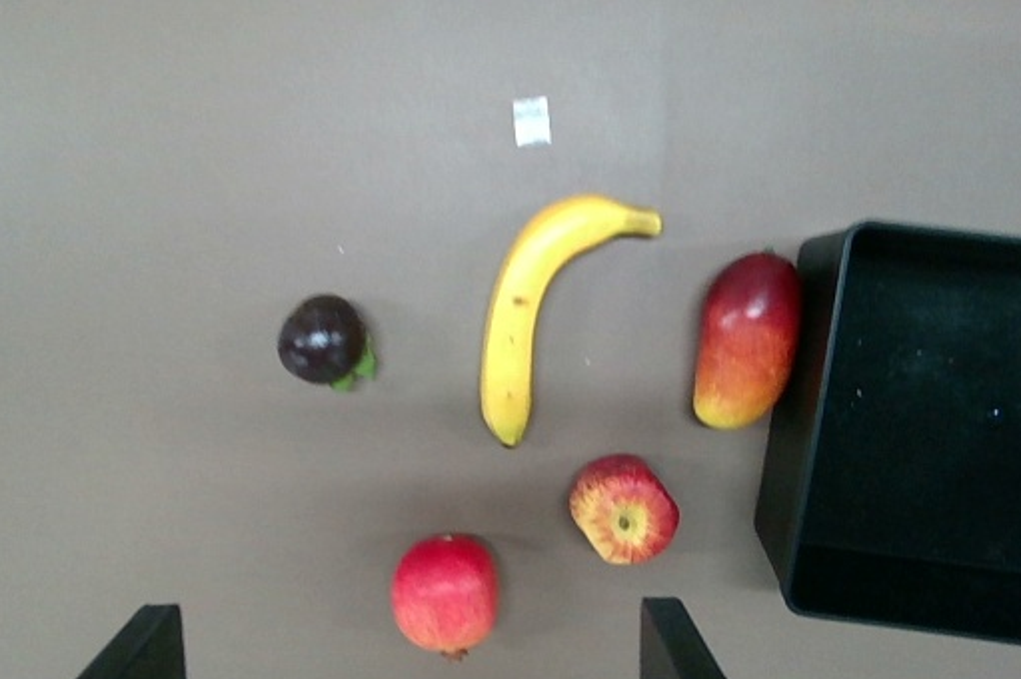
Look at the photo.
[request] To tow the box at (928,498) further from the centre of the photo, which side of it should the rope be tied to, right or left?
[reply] Right.
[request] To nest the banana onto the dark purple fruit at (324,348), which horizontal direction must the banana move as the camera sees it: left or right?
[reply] Left.
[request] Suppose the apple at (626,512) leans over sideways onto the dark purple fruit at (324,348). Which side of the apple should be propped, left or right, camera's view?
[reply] Left.
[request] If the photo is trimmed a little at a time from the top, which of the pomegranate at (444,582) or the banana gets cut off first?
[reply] The banana.
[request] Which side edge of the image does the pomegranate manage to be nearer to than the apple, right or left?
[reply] Left.
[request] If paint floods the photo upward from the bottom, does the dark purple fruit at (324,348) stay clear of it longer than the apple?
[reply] Yes.
